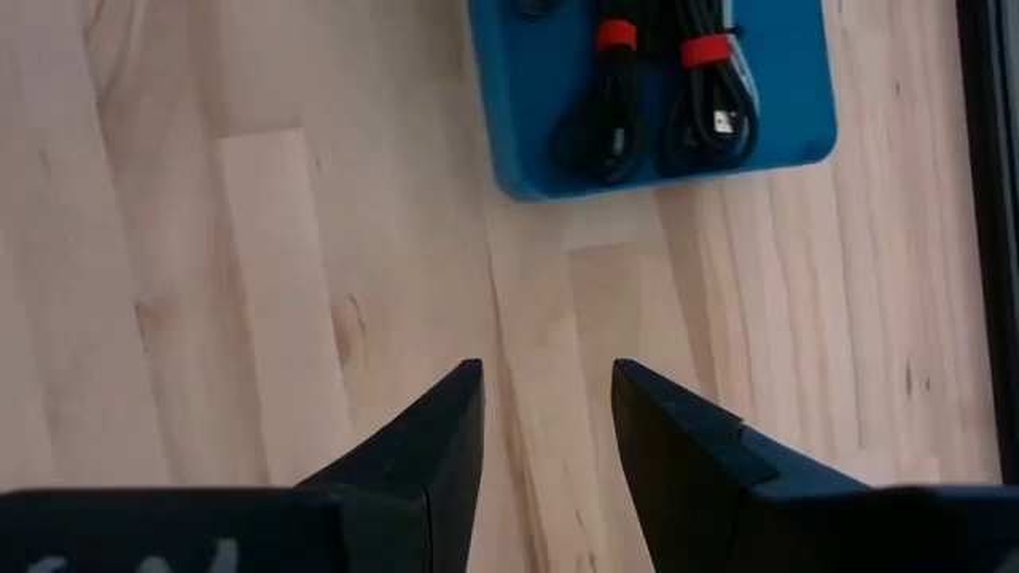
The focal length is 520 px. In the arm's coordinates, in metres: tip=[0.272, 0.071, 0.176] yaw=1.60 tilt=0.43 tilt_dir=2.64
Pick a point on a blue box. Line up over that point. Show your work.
Blue box: at (535, 53)
Spot straight below the gripper: (449, 324)
Error right in the image ≈ 0.050 m
Error up in the image ≈ 0.159 m
Image right, in the arm's axes = (cos(yaw), sin(yaw)) = (cos(1.60), sin(1.60)) = (-0.029, 1.000)
Image up, in the arm's axes = (-sin(yaw), cos(yaw)) = (-1.000, -0.029)
Move = error right × image right + error up × image up = 0.050 × (-0.029, 1.000) + 0.159 × (-1.000, -0.029) = (-0.160, 0.045) m
Goal = tip + move = (0.272, 0.071) + (-0.160, 0.045) = (0.112, 0.116) m
Length of the move = √((-0.160)² + 0.045²) = 0.166 m
Lined up before the move (within 0.02 m)? 0.166 ≥ 0.02, so no
